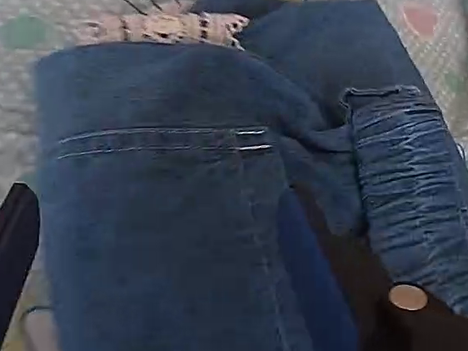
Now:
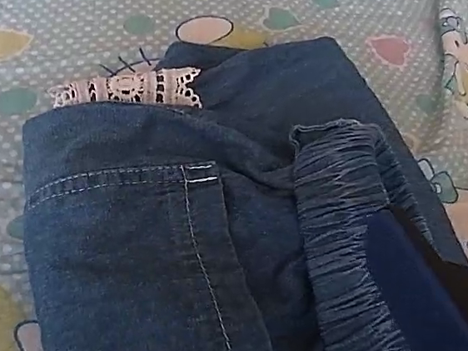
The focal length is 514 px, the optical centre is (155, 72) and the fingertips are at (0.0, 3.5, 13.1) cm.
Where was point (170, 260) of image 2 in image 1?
[222, 242]
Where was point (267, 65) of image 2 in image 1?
[314, 21]
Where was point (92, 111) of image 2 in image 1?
[125, 53]
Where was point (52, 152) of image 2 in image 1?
[74, 99]
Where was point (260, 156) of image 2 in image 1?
[313, 115]
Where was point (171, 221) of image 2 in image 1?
[223, 194]
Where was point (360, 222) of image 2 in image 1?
[430, 192]
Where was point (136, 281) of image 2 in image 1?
[181, 265]
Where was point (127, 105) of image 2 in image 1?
[168, 50]
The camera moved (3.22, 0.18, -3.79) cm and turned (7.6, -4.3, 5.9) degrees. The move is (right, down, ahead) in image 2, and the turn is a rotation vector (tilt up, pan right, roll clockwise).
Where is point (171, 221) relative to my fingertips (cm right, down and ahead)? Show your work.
Same point in image 1: (223, 194)
Lens distortion: small
Corrected for the turn = (223, 194) rotated by (-7.6, 4.3, -5.9) degrees = (283, 261)
Shift in x = 283 − 171 = 112 px
Pixels from centre = 283 − 155 = 128 px
Depth = (focal length × move right − pixels from centre × move ahead) / shift = (514 × 3.22 − 128 × (-3.79)) / 112 = (1655.08 − (-485.12)) / 112 = 2140.2 / 112 = 19.1 cm
Right of the camera ≈ 0.6 cm
Down from the camera ≈ 5.7 cm
From the fingertips = (right, down, depth) − fingertips = (0.6, 5.7, 19.1) − (0.0, 3.5, 13.1) = (0.6, 2.2, 6.0) cm
Is that point where the fingertips would close? no
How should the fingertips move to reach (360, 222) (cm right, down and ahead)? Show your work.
Same point in image 1: (430, 192)
Lens distortion: too large to triangulate
Depth by eye ≈ 16.2 cm
Right of the camera ≈ 7.1 cm
Down from the camera ≈ 5.2 cm
From the fingertips = (right, down, depth) − fingertips = (7.1, 5.2, 16.2) − (0.0, 3.5, 13.1) = (7.1, 1.7, 3.1) cm
Is that point where the fingertips would close? no
